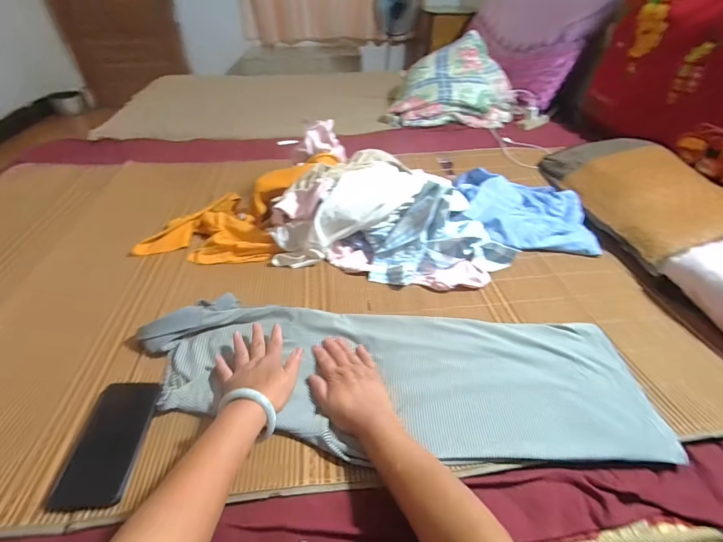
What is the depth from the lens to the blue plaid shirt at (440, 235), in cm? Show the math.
Opposite edges: (370, 250), (515, 250)
True span across the line of sight ≈ 30.8 cm
Apparent span = 515 − 370 = 145 px
Focal length ≈ 360 px
Depth = focal length × true span ÷ apparent span = 360 × 30.8 ÷ 145 = 76.5 cm
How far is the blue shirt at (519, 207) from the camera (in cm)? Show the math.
Opposite edges: (466, 212), (601, 246)
True span across the line of sight ≈ 35.1 cm
Apparent span = √((601 − 466)² + (246 − 212)²) = 139 px
Depth = focal length × true span ÷ apparent span = 360 × 35.1 ÷ 139 = 90.9 cm
